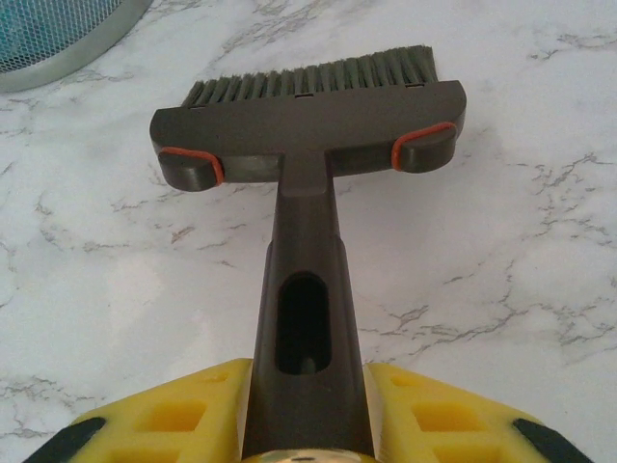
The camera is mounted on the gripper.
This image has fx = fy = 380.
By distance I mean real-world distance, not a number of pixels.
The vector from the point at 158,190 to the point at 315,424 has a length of 194 millimetres.
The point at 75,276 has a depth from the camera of 218 millimetres.
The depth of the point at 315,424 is 68 millimetres.
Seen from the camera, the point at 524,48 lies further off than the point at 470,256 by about 34 millimetres.
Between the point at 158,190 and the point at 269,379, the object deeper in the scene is the point at 158,190.
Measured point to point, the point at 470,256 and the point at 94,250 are 207 millimetres apart.
